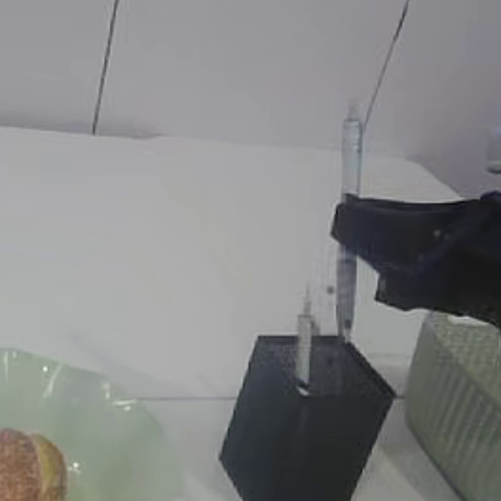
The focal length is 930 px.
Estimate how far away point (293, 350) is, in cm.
63.2
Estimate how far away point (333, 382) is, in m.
0.611
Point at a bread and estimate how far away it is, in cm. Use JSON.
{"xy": [14, 473], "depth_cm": 53.7}
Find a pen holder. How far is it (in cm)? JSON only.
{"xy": [296, 445], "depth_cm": 60.6}
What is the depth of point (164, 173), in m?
1.164
